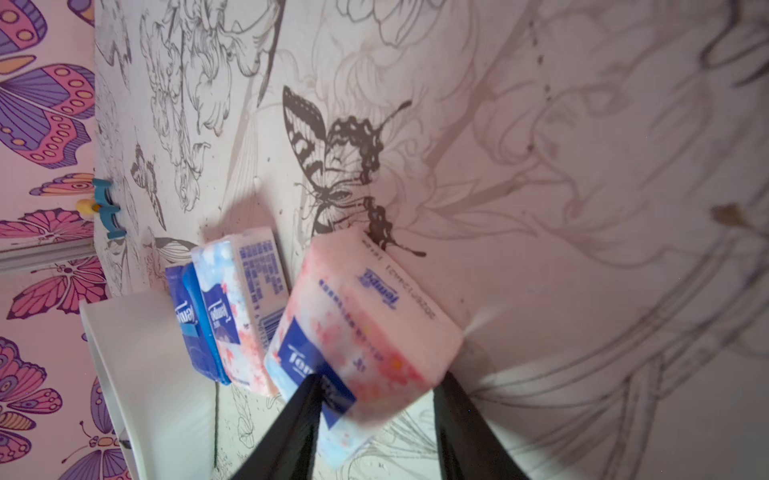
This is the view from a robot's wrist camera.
Straight-line range from the fingertips to the tilted pink-white packet at column 365, row 316: 3 centimetres.
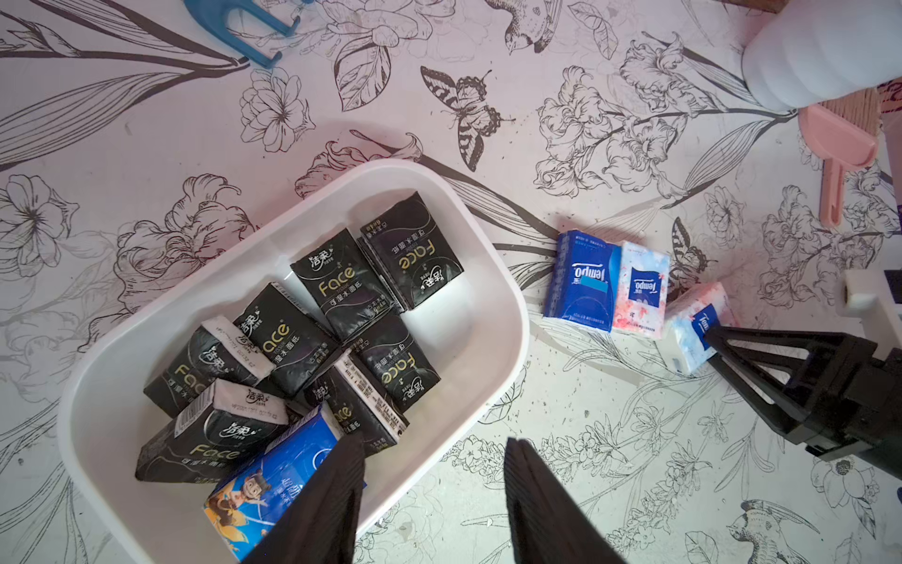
Straight-line range from the fingertips to the box at column 512, row 313: 13 centimetres.
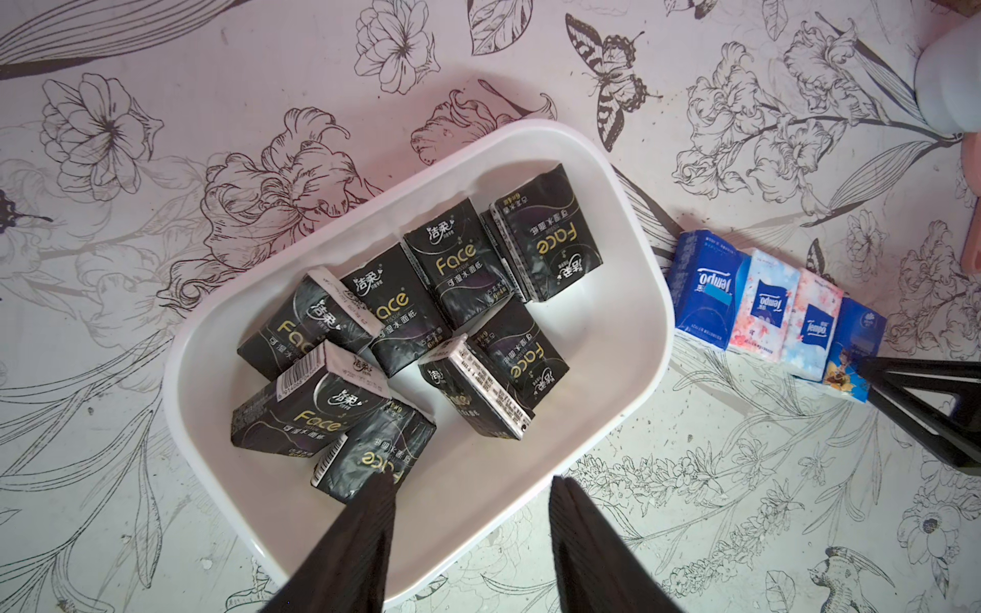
Straight-line range from the fingertips to the storage box at column 645, row 317: 16 centimetres.
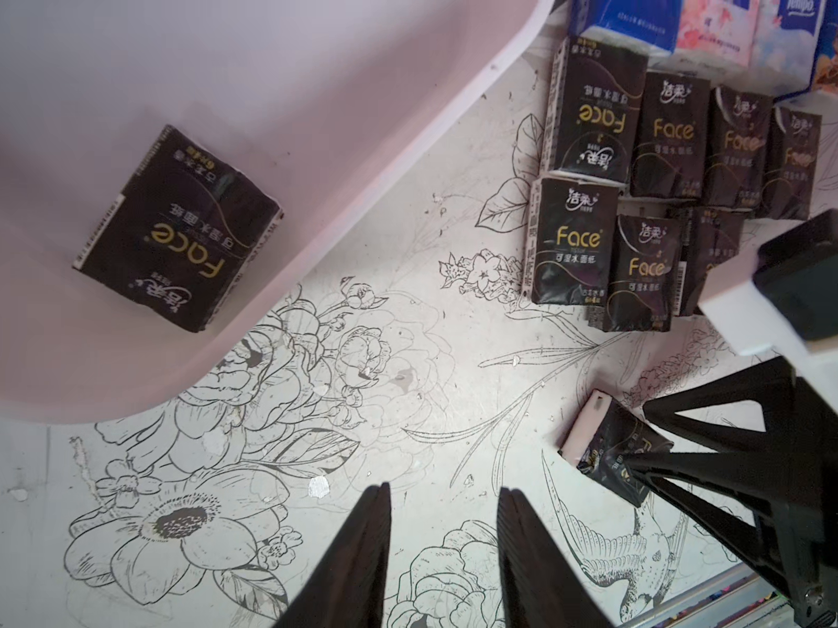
Straight-line range from the fingertips to the storage box at column 97, row 66: 21 centimetres.
